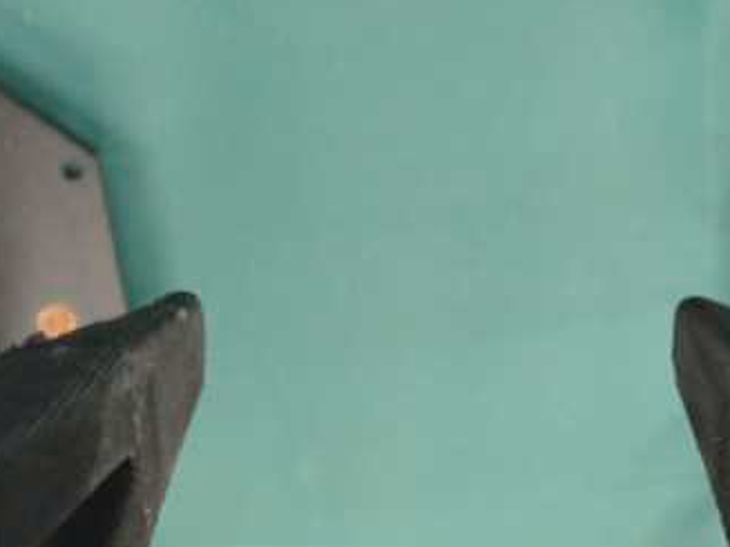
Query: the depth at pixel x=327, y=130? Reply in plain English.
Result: Roughly 42.4 centimeters.
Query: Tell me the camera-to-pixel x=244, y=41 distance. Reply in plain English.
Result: I'd estimate 41.1 centimeters.
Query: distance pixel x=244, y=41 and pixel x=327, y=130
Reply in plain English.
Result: They're about 3.6 centimeters apart.
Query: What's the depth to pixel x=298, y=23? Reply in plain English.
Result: Roughly 41.0 centimeters from the viewpoint.
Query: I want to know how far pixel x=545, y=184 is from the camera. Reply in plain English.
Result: Its depth is about 43.4 centimeters.
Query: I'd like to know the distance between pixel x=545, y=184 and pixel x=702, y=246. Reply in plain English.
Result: Just about 5.6 centimeters.
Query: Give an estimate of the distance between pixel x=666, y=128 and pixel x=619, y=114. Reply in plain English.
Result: It's about 1.6 centimeters.
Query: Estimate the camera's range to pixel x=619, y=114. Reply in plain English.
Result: Pixel x=619, y=114 sits about 42.7 centimeters away.
